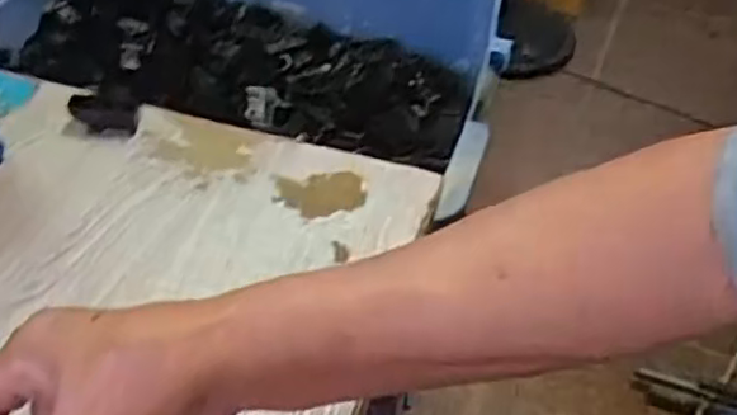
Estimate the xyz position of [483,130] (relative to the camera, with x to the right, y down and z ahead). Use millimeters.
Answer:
(89, -60, 647)

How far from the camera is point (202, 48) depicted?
2.708ft

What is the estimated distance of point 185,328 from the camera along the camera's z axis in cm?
33.2

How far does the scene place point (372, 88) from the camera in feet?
2.62

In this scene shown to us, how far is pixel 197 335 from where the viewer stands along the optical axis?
1.081ft

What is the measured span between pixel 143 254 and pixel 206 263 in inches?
1.51

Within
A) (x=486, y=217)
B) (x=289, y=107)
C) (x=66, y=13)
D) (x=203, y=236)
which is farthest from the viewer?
(x=66, y=13)

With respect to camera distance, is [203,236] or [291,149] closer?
[203,236]

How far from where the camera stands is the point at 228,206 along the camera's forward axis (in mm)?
513

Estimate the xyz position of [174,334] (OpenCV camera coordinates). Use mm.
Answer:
(-79, 52, 330)

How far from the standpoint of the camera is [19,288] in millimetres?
452

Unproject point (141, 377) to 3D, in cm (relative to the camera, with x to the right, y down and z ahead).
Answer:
(-9.0, 6.8, 32.1)

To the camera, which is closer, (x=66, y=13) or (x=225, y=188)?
(x=225, y=188)

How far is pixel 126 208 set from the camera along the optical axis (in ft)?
1.66

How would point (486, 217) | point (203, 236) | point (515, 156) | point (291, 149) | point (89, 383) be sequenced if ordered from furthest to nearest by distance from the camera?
1. point (515, 156)
2. point (291, 149)
3. point (203, 236)
4. point (486, 217)
5. point (89, 383)

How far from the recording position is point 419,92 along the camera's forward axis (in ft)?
2.75

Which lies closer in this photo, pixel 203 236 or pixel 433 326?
pixel 433 326

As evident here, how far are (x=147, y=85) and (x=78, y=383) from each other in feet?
1.62

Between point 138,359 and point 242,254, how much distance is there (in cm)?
16.8

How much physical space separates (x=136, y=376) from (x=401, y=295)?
0.11 meters

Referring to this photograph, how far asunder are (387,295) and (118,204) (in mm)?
239

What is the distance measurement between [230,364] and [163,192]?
8.58 inches

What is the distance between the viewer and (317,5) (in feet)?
2.97
